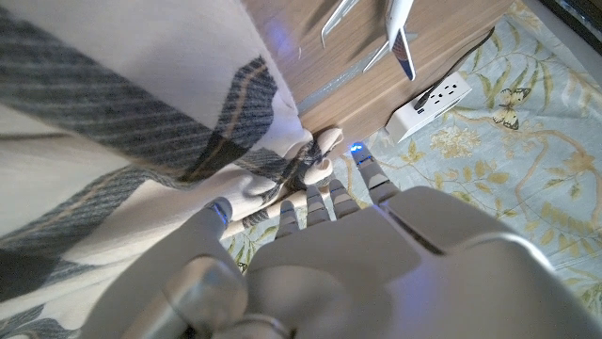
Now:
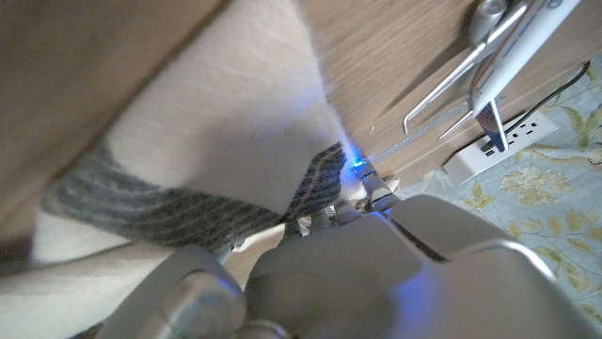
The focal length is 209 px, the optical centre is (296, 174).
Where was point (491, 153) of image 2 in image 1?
[422, 111]
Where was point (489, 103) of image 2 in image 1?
[399, 30]
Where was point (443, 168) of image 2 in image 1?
[385, 128]
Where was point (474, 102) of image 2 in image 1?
[388, 29]
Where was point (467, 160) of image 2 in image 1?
[404, 119]
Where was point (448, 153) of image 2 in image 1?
[387, 111]
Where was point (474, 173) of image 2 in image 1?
[408, 130]
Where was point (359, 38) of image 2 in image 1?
out of view
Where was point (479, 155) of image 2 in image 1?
[412, 114]
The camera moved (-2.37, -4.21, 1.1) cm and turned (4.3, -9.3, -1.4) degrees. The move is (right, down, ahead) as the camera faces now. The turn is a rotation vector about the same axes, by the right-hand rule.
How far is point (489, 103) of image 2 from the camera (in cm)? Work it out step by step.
Same point in image 1: (399, 30)
Lens distortion: small, but non-square pixels can throw off triangulation
Estimated depth ≈ 14.0 cm
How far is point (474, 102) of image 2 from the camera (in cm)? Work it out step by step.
Same point in image 1: (388, 29)
Lens distortion: small, but non-square pixels can throw off triangulation
Estimated depth ≈ 14.3 cm
